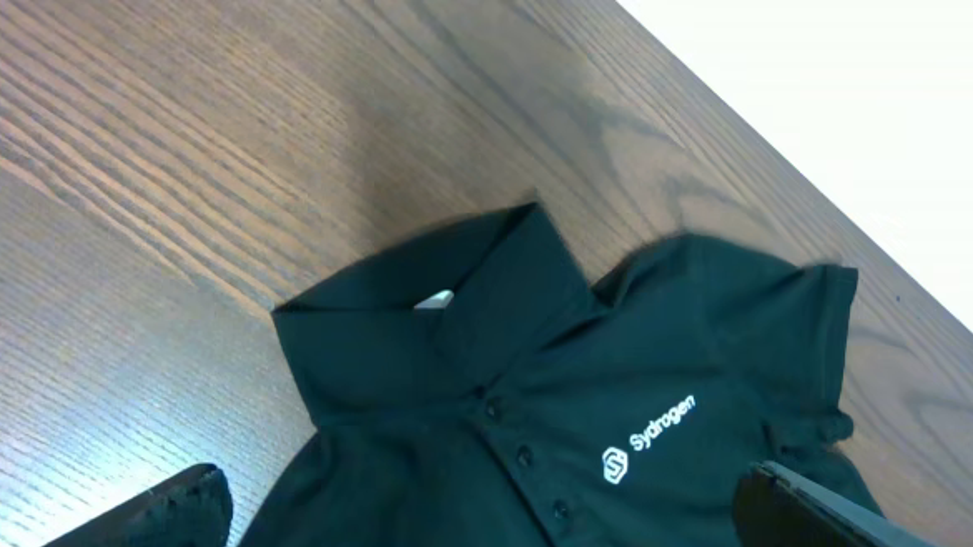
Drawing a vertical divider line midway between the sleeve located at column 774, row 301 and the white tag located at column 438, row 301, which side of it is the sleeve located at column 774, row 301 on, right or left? Right.
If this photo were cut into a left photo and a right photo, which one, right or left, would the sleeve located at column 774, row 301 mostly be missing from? Left.
